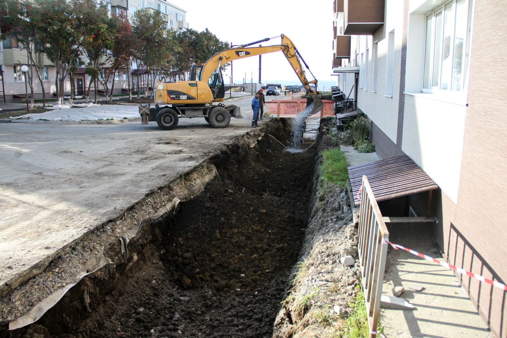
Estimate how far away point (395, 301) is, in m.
3.719
